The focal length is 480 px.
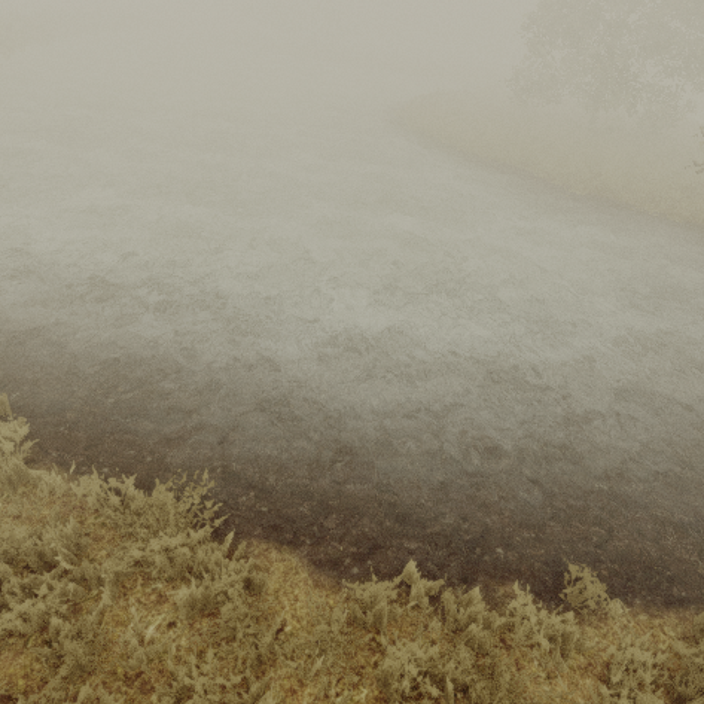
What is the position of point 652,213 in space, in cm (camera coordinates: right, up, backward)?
(941, 431, -1474)

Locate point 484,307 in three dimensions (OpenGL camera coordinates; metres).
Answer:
(2.44, 0.81, -8.69)

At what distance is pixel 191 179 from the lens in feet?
43.6

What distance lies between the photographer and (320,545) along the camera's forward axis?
4.32 m

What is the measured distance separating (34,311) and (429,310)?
242 inches

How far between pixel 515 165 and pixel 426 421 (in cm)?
1570

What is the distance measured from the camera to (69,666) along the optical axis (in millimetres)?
3201

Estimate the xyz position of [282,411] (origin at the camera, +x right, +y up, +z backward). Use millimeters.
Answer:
(-847, -733, -5818)

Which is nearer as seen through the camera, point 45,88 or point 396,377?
point 396,377

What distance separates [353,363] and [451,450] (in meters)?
1.99

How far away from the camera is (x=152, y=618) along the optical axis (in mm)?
3677

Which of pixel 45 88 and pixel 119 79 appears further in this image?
pixel 119 79

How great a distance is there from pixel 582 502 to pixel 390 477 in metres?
2.09

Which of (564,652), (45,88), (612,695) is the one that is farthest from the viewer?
(45,88)

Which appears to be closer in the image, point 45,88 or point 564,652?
point 564,652

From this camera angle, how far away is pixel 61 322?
6983mm

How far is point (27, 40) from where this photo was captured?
33.6 m

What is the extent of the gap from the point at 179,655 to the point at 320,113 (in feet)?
81.1

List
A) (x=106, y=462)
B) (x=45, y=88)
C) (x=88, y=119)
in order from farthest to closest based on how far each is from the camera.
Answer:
(x=45, y=88)
(x=88, y=119)
(x=106, y=462)

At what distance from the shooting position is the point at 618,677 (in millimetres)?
3155

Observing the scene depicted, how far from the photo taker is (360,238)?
431 inches
